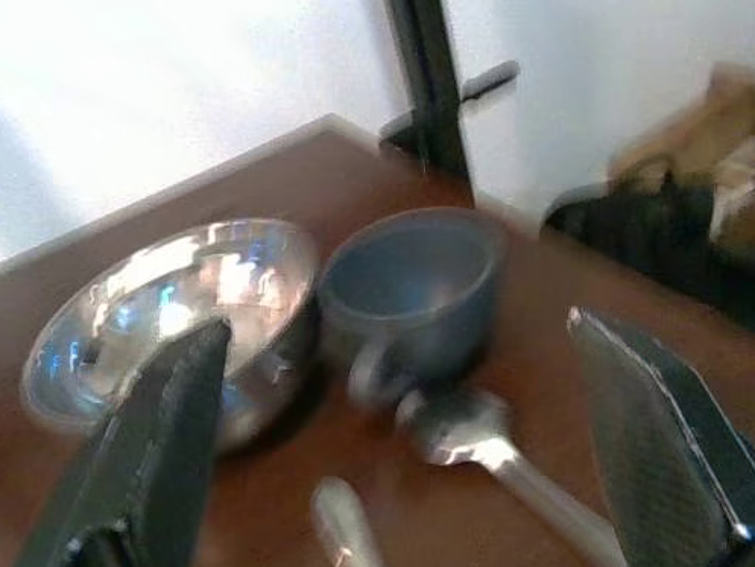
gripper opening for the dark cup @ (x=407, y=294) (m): 0.089
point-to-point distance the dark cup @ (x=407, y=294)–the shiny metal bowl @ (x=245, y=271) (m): 0.099
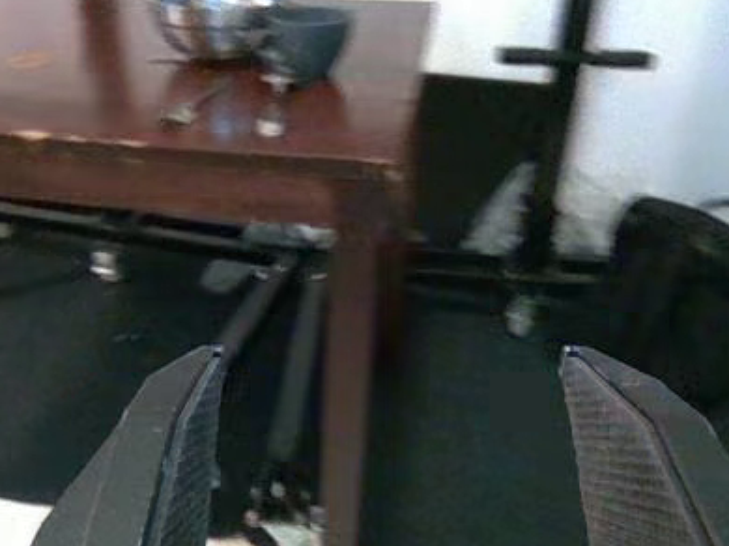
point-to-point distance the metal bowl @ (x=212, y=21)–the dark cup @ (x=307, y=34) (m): 0.111
